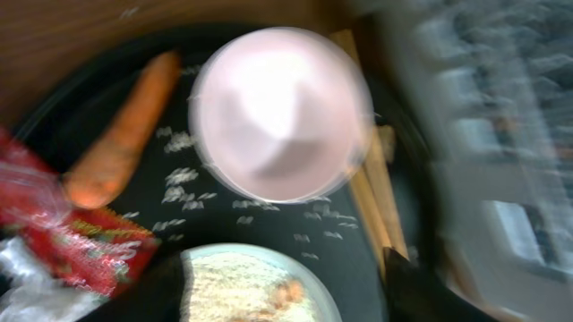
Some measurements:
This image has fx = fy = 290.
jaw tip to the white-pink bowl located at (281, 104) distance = 7 inches
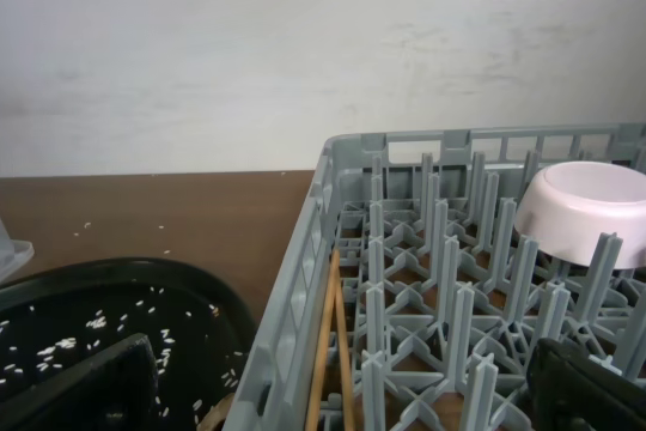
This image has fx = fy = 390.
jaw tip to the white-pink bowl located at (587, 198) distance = 11 inches
